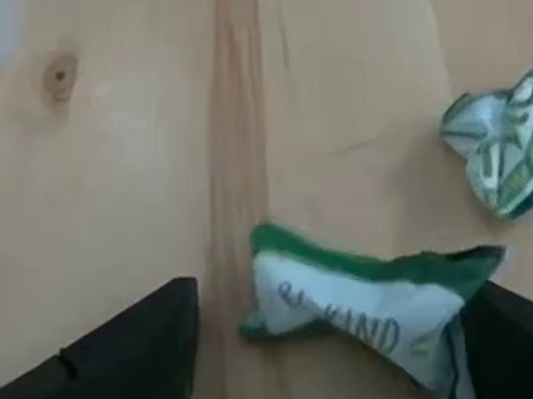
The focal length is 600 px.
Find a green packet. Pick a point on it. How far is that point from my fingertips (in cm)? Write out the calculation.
Where the fingertips would meet: pixel (343, 311), depth ≈ 10.9 cm
Green packet: pixel (389, 302), depth ≈ 10.2 cm
Forward = object depth - fingertip depth = 10.2 - 10.9 = -0.7 cm
Right of the fingertips ≈ 0.7 cm
Down from the fingertips ≈ -0.3 cm
Distance = √(forward² + right² + down²) = √((-0.7)² + 0.7² + (-0.3)²) = 1.0 cm
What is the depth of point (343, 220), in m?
0.122
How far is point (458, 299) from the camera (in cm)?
10.1
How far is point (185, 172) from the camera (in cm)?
12.7
